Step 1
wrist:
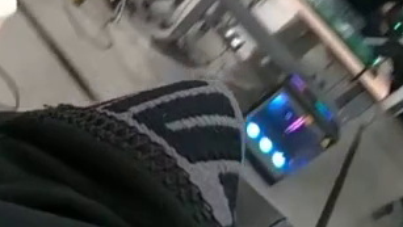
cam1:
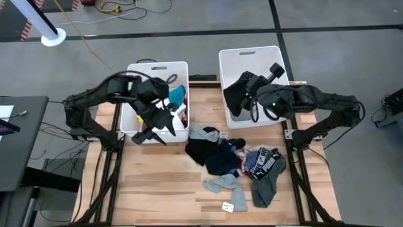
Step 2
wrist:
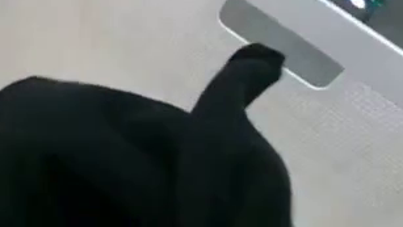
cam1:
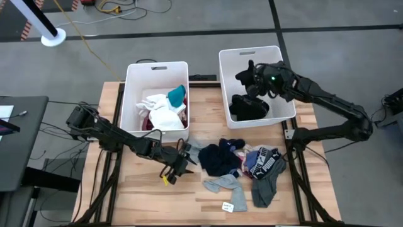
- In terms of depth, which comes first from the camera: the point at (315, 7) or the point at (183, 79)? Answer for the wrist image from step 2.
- the point at (315, 7)
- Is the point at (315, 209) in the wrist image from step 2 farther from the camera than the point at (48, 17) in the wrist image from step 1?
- no
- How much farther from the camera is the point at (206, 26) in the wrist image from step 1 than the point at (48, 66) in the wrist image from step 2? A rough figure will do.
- 10 feet
